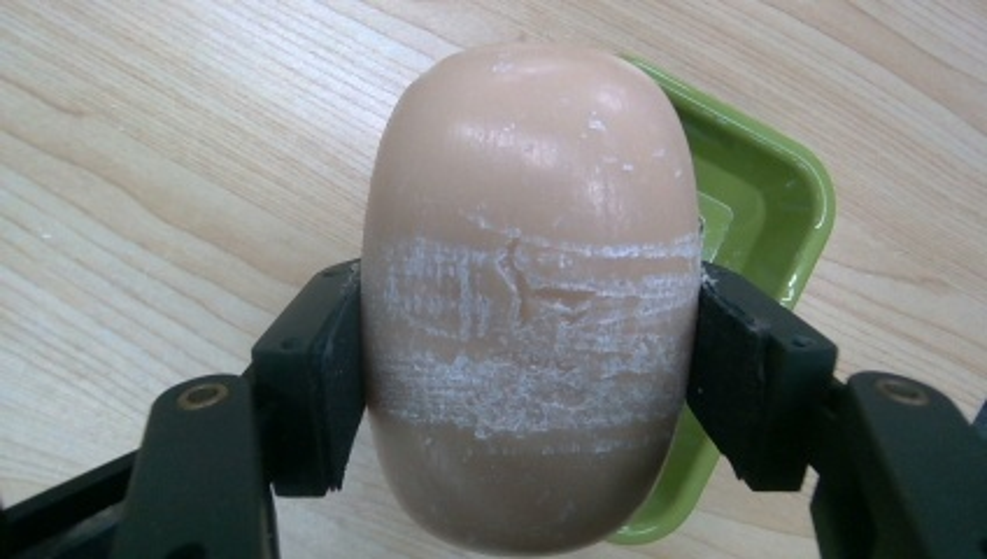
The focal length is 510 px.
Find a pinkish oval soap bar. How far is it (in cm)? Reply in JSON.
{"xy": [529, 303], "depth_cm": 7.1}
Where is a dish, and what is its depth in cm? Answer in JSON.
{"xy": [762, 199], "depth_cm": 16.4}
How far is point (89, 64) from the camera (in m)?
0.165
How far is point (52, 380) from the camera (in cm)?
17.1
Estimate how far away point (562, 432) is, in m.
0.075
